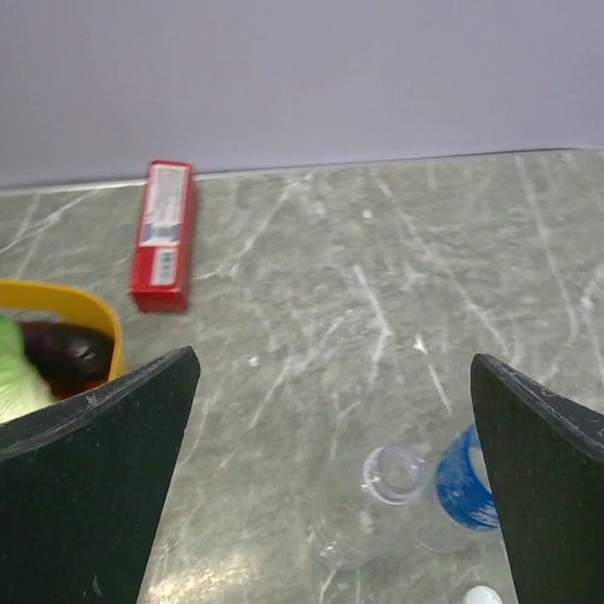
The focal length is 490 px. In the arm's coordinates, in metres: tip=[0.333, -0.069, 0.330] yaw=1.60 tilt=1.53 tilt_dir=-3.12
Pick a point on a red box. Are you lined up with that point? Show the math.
Red box: pixel (164, 248)
Going straight down, the gripper lands at: (286, 559)
Offset right in the picture ≈ -0.153 m
Offset up in the picture ≈ 0.275 m
Picture right, in the arm's axes = (cos(yaw), sin(yaw)) = (cos(1.60), sin(1.60)) = (-0.029, 1.000)
Picture up, in the arm's axes = (-sin(yaw), cos(yaw)) = (-1.000, -0.029)
Move = offset right · picture right + offset up · picture up = -0.153 · (-0.029, 1.000) + 0.275 · (-1.000, -0.029) = (-0.271, -0.161) m
Goal = tip + move = (0.333, -0.069) + (-0.271, -0.161) = (0.062, -0.230) m
Distance to move = √((-0.271)² + (-0.161)²) = 0.315 m
Lined up (within 0.02 m)? 0.315 ≥ 0.02, so no
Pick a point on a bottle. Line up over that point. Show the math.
Bottle: pixel (354, 512)
Going straight down, the gripper lands at: (286, 559)
Offset right in the picture ≈ 0.055 m
Offset up in the picture ≈ 0.039 m
Picture right, in the arm's axes = (cos(yaw), sin(yaw)) = (cos(1.60), sin(1.60)) = (-0.029, 1.000)
Picture up, in the arm's axes = (-sin(yaw), cos(yaw)) = (-1.000, -0.029)
Move = offset right · picture right + offset up · picture up = 0.055 · (-0.029, 1.000) + 0.039 · (-1.000, -0.029) = (-0.041, 0.054) m
Goal = tip + move = (0.333, -0.069) + (-0.041, 0.054) = (0.292, -0.015) m
Distance to move = √((-0.041)² + 0.054²) = 0.068 m
Lined up to begin with (within 0.02 m)? 0.068 ≥ 0.02, so no
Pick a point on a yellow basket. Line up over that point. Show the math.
Yellow basket: pixel (77, 307)
Going straight down, the gripper lands at: (286, 559)
Offset right in the picture ≈ -0.184 m
Offset up in the picture ≈ 0.153 m
Picture right, in the arm's axes = (cos(yaw), sin(yaw)) = (cos(1.60), sin(1.60)) = (-0.029, 1.000)
Picture up, in the arm's axes = (-sin(yaw), cos(yaw)) = (-1.000, -0.029)
Move = offset right · picture right + offset up · picture up = -0.184 · (-0.029, 1.000) + 0.153 · (-1.000, -0.029) = (-0.148, -0.188) m
Goal = tip + move = (0.333, -0.069) + (-0.148, -0.188) = (0.185, -0.257) m
Distance to move = √((-0.148)² + (-0.188)²) = 0.239 m
Lined up to begin with (within 0.02 m)? 0.239 ≥ 0.02, so no
